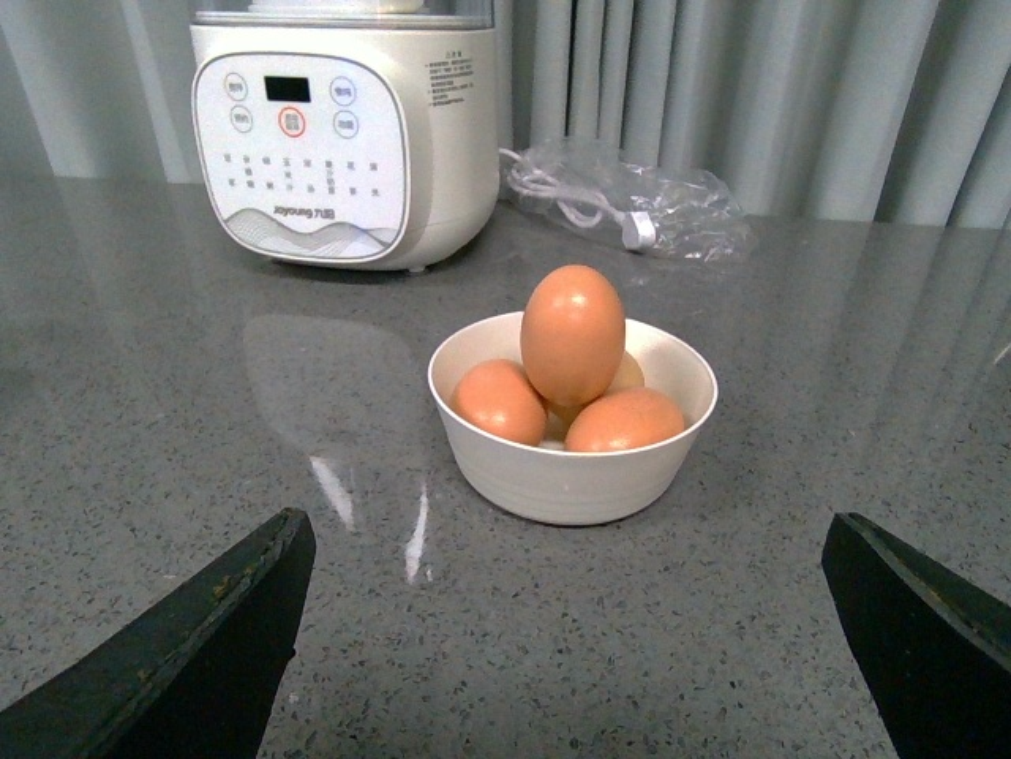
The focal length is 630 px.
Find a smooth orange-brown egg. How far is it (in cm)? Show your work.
Position in the image: (634, 418)
Endpoints: (568, 433), (677, 407)
Size in the image = √((677 - 568)² + (433 - 407)²) = 112 px
Physical size ≈ 4.6 cm
Depth = focal length × physical size / size in the image = 630 × 4.6 / 112 = 25.9 cm
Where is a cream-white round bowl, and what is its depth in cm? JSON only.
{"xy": [548, 486], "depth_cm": 23.3}
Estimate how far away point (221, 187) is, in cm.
43.4
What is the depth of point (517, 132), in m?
0.67
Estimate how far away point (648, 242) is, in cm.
53.1
